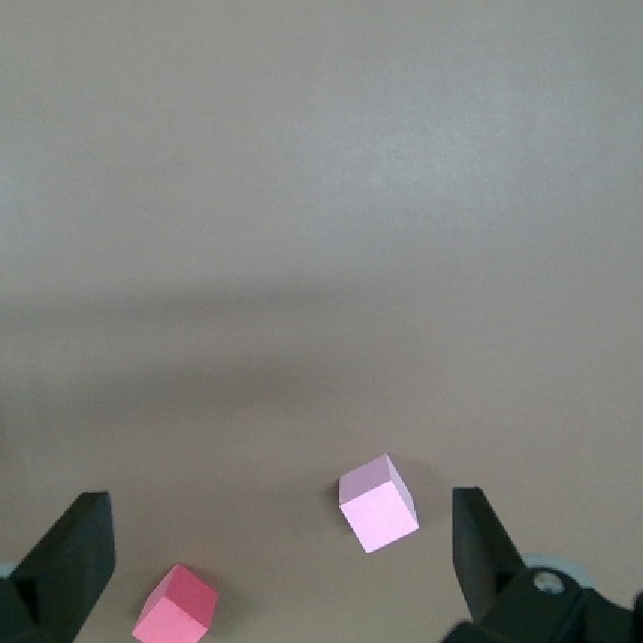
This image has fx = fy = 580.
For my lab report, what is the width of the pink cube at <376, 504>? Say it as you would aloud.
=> Seven centimetres
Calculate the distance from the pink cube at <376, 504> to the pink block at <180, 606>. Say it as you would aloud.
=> Twenty-four centimetres
